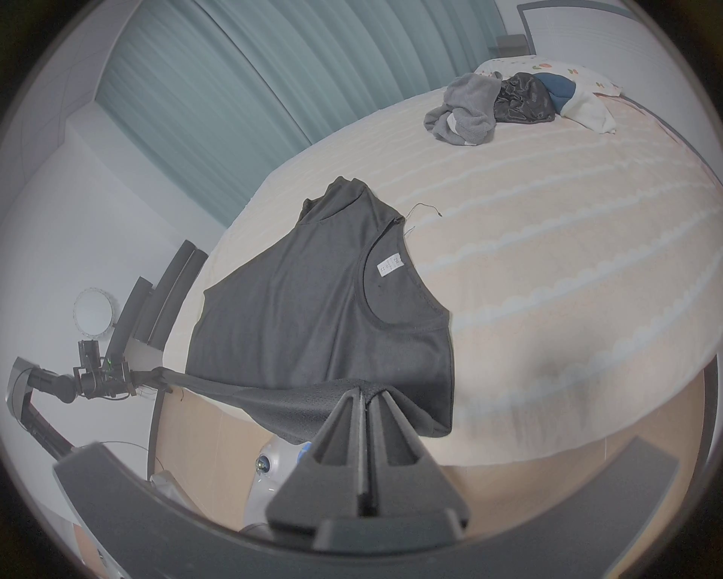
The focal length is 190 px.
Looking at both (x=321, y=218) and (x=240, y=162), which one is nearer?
(x=321, y=218)

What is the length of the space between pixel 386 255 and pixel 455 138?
12.39 inches

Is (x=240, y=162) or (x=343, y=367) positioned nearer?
(x=343, y=367)

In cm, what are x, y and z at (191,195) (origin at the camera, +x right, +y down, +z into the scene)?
(-217.7, -119.9, 183.1)

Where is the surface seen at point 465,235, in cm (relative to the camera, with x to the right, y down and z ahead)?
(12.6, -6.6, 21.5)

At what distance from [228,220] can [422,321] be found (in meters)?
2.90

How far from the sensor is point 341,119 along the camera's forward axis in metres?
1.15

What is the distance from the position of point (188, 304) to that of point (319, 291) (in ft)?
2.60

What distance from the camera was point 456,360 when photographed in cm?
15.5

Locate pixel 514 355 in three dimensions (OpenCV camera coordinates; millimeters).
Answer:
(127, 55, 131)

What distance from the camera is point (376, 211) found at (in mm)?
301

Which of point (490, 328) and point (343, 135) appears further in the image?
point (343, 135)

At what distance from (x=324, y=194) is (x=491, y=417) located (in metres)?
0.53

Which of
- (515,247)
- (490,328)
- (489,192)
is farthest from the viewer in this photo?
(489,192)

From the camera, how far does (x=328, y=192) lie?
0.44 meters

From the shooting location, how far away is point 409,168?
0.35m

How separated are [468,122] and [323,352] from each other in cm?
46.9

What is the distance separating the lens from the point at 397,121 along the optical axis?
58.9 centimetres

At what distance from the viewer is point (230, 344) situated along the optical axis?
32.5 centimetres

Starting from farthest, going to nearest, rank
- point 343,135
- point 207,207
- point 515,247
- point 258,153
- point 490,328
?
1. point 207,207
2. point 258,153
3. point 343,135
4. point 515,247
5. point 490,328

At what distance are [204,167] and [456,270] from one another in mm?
2584

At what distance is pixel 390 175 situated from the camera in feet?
1.21

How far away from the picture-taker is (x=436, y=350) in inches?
6.38
